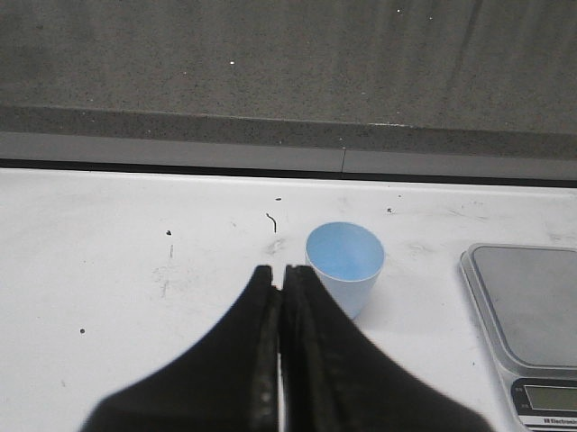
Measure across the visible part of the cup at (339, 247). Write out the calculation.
Physical size: about 7.7 cm
Endpoints: (323, 225), (370, 288)
Apparent size = sqrt((370 - 323)^2 + (288 - 225)^2) = 79 px
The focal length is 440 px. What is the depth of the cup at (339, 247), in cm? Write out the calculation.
Depth = focal length * physical size / apparent size = 440 * 7.7 / 79 = 42.9 cm
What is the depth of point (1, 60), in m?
0.625
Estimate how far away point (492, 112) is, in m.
0.601
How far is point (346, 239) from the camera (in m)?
0.450
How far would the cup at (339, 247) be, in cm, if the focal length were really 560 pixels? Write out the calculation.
Depth = focal length * physical size / apparent size = 560 * 7.7 / 79 = 54.6 cm
